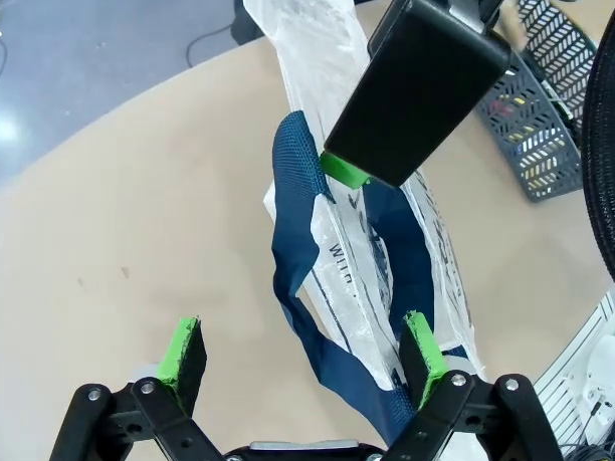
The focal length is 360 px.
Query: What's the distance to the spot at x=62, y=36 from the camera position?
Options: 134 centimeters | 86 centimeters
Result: 134 centimeters
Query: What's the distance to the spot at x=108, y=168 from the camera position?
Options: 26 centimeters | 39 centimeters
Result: 39 centimeters
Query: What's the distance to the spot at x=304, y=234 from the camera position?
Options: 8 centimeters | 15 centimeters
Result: 15 centimeters
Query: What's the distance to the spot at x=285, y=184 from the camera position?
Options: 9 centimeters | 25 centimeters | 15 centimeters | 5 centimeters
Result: 15 centimeters
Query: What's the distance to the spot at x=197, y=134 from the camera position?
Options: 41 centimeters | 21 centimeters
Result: 41 centimeters
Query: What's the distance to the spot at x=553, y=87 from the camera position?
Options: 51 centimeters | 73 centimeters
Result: 51 centimeters
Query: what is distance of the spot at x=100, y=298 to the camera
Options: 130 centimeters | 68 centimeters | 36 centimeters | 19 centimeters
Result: 36 centimeters
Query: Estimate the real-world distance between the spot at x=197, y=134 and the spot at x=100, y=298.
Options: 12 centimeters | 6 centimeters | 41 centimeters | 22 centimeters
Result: 22 centimeters
